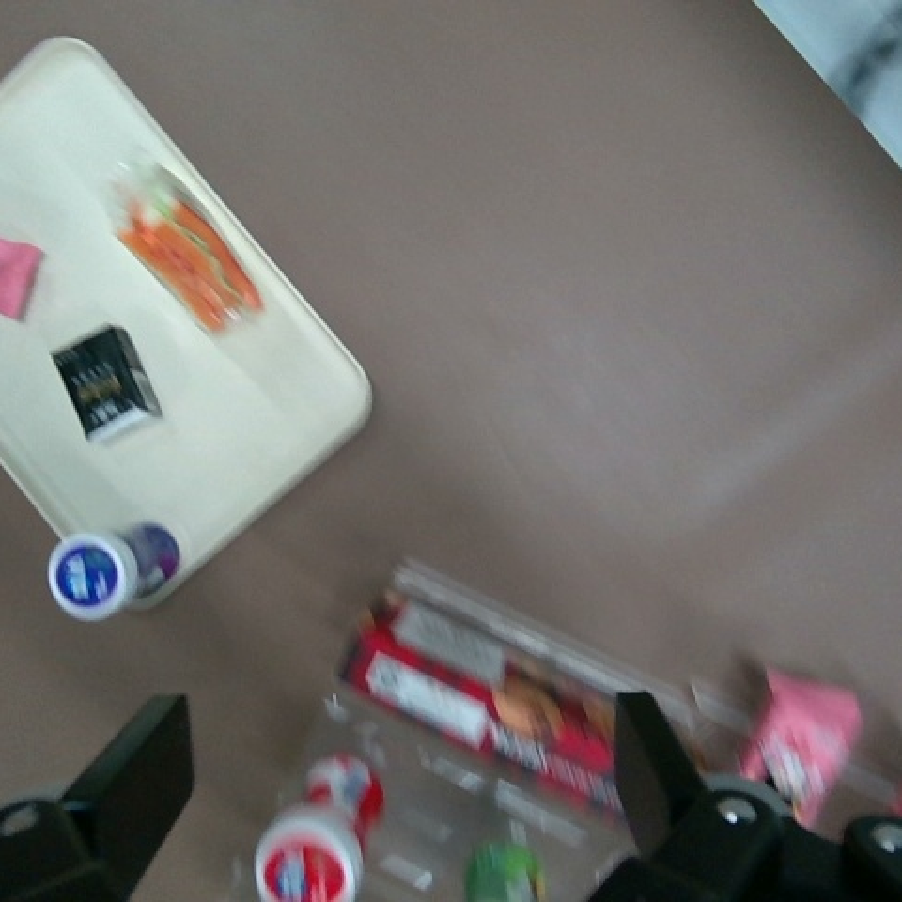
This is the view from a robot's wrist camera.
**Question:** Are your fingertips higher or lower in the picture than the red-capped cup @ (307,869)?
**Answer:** higher

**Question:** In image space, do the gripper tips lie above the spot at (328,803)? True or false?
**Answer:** true

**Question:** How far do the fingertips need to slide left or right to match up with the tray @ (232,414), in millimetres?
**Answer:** 162 millimetres left

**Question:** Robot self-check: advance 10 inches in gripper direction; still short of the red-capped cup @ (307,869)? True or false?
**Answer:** false

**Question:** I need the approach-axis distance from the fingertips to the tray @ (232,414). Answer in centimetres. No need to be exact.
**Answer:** 40 centimetres

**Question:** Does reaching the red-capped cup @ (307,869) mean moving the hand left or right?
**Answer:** left

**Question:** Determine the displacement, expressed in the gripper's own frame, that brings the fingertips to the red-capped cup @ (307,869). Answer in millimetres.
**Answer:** 69 millimetres left, 194 millimetres down, 200 millimetres forward

